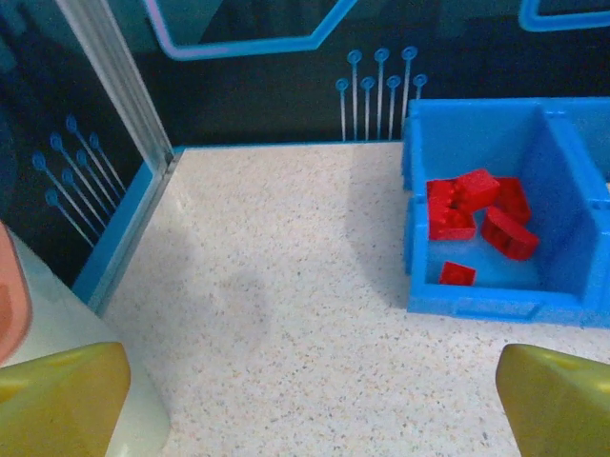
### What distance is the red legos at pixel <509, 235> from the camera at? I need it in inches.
15.5

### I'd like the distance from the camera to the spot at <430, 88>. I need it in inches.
20.8

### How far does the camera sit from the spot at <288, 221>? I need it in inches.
19.2

